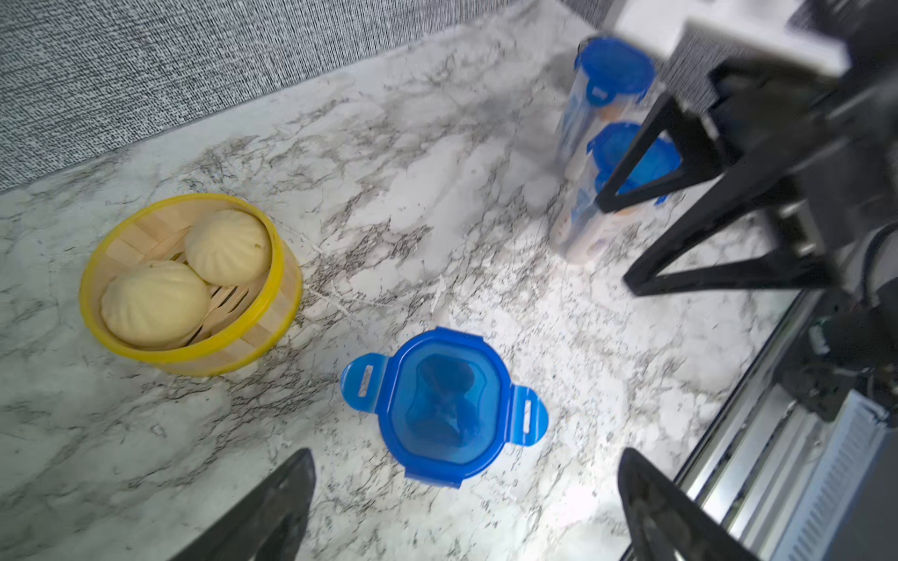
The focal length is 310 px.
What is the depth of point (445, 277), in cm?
38.2
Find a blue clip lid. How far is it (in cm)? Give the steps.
Location: (444, 398)
Edge pixels: (387, 447), (499, 357)
Size in pixels = sqrt((499 - 387)**2 + (447 - 357)**2) = 144 px
Physical size ~ 8.2 cm
Depth = focal length * physical size / size in pixels = 310 * 8.2 / 144 = 17.7 cm
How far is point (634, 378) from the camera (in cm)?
36.6
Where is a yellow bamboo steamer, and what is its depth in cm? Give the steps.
Location: (250, 314)
Edge pixels: (138, 212), (240, 367)
Size in pixels = sqrt((240 - 138)**2 + (367 - 212)**2) = 186 px
Physical size ~ 17.2 cm
Depth = focal length * physical size / size in pixels = 310 * 17.2 / 186 = 28.7 cm
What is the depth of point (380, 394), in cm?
18.5
